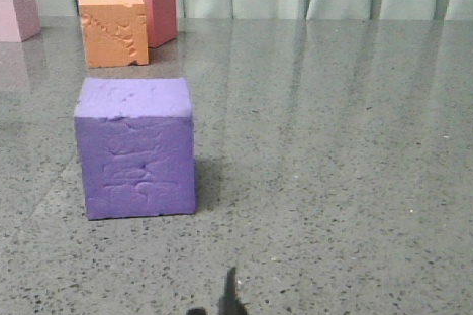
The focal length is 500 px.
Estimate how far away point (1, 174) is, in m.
0.32
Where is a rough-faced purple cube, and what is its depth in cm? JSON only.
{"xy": [135, 145], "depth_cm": 25.0}
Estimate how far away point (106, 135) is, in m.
0.25
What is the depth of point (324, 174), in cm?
31.4
